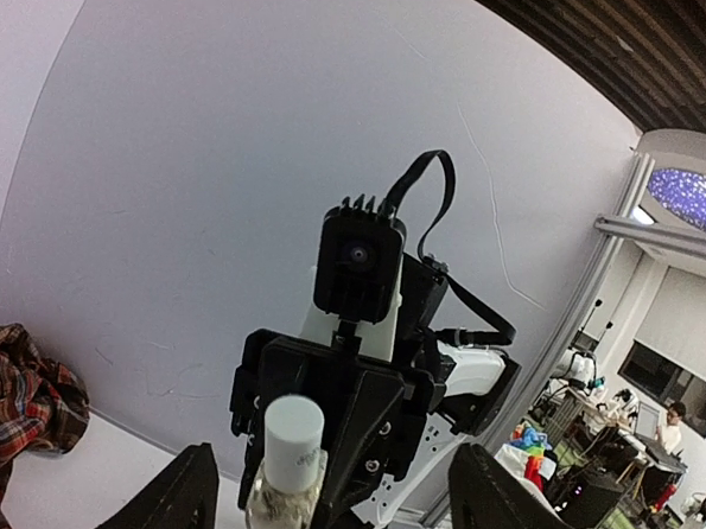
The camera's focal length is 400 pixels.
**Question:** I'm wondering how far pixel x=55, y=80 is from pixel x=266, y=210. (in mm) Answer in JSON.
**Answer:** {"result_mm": 460}

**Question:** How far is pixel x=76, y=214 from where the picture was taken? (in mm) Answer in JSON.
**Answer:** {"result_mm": 575}

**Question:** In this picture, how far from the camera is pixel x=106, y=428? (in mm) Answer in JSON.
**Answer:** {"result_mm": 601}

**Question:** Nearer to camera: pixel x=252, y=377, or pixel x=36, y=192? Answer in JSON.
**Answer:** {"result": "pixel x=252, y=377"}

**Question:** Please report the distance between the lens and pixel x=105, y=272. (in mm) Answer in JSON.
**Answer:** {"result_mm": 602}

